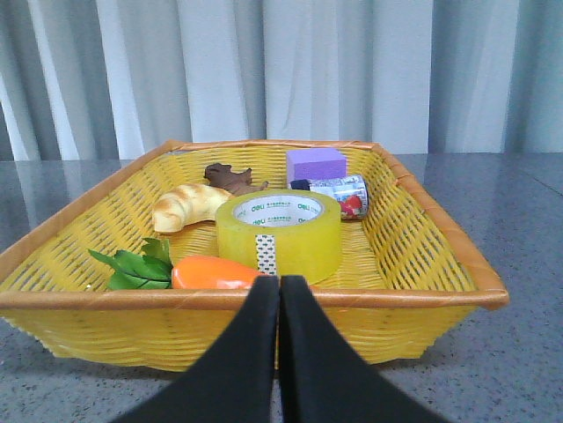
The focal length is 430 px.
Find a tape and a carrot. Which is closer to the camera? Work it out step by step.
Tape: at (274, 231), depth ≈ 33.2 cm
Carrot: at (196, 272), depth ≈ 29.8 cm
Depths: 29.8 < 33.2
Closer to the camera: carrot
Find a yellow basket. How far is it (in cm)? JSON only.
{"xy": [413, 275], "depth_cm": 30.6}
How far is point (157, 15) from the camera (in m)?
0.70
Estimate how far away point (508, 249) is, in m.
0.42
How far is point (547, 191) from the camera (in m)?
0.56
